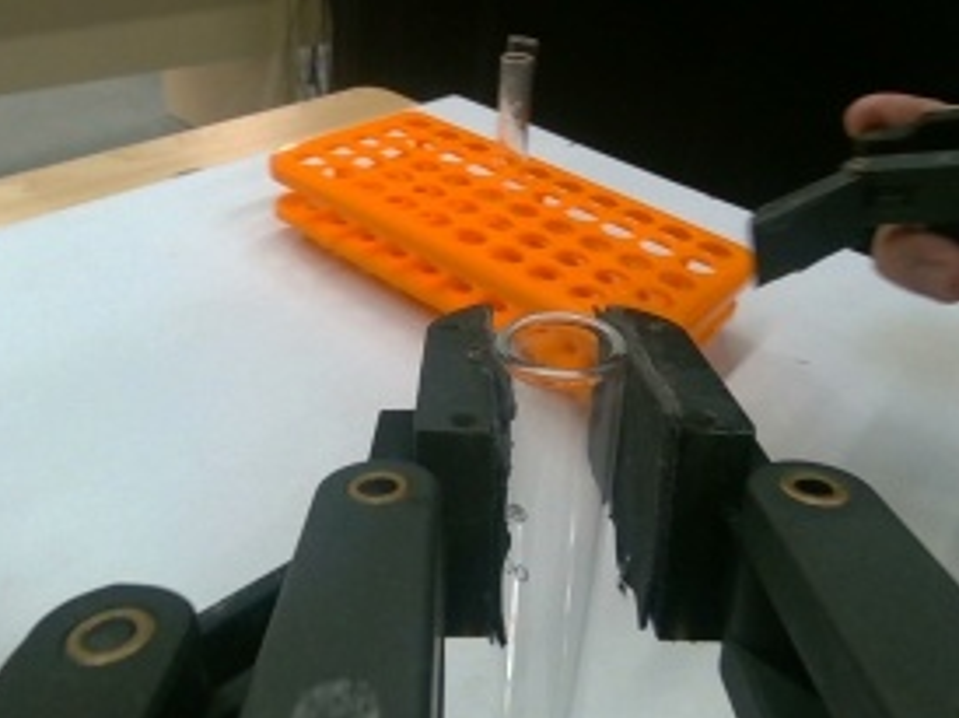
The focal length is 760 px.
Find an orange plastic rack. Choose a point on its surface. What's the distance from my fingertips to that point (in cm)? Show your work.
Where the fingertips would meet: pixel (537, 410), depth ≈ 11.4 cm
Orange plastic rack: pixel (463, 222), depth ≈ 37.5 cm
Forward = object depth - fingertip depth = 37.5 - 11.4 = 26.1 cm
Right of the fingertips ≈ -1.4 cm
Down from the fingertips ≈ -7.5 cm
Straight-line distance = √(forward² + right² + down²) = √(26.1² + (-1.4)² + (-7.5)²) = 27.2 cm
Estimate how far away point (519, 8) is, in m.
1.304
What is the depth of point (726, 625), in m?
0.082
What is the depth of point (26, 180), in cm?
49.9
